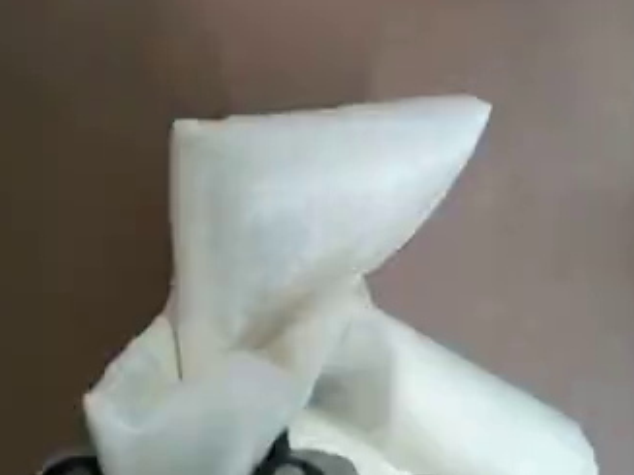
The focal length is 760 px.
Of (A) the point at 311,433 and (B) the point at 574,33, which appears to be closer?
(A) the point at 311,433

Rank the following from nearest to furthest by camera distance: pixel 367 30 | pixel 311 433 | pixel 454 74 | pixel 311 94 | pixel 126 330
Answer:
pixel 311 433, pixel 126 330, pixel 311 94, pixel 367 30, pixel 454 74

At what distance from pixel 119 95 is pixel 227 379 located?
0.450 feet

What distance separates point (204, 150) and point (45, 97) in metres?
0.095

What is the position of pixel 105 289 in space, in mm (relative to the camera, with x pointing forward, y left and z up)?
(249, 70, -17)

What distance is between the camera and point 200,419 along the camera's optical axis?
13.1 centimetres

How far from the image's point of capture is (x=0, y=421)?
0.739ft

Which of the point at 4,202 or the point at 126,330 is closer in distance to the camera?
the point at 4,202

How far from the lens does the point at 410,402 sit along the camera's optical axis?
0.189m

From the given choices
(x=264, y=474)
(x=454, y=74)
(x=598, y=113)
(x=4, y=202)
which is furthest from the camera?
(x=598, y=113)

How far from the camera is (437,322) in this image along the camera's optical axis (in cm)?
37.8

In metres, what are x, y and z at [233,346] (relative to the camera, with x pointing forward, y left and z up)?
(0.161, 0.018, -0.023)

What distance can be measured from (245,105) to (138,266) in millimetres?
77

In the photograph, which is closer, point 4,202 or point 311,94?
point 4,202

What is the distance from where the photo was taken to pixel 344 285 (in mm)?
186

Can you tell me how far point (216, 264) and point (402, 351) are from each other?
0.055 metres

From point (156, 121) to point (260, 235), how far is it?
11.0 centimetres

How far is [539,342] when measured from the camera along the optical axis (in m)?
0.450

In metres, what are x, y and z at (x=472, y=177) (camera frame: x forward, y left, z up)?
(0.399, -0.080, 0.032)

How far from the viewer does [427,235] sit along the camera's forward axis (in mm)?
372

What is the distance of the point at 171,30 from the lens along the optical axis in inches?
10.37

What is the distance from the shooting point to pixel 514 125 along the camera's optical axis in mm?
428

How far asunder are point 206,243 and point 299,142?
33 mm
